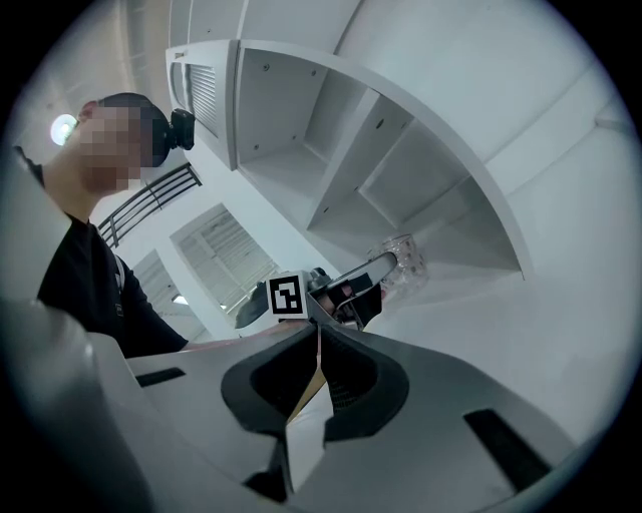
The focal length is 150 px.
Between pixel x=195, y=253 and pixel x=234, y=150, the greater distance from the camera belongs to pixel x=195, y=253.
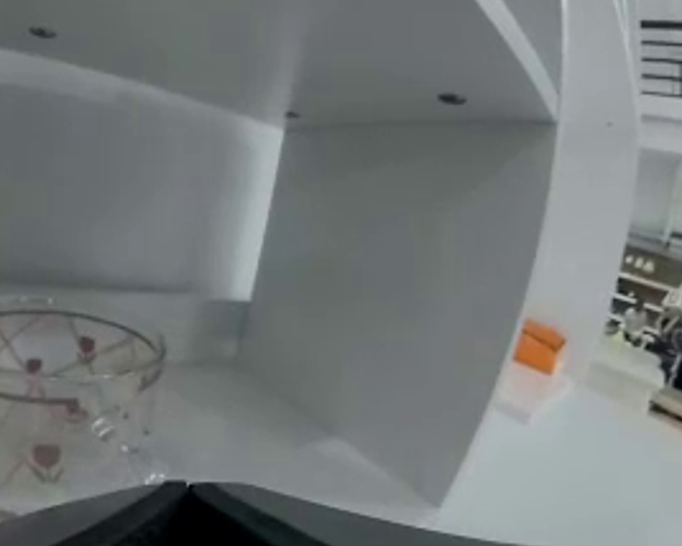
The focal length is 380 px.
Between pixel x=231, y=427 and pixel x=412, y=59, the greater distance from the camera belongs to pixel x=231, y=427.
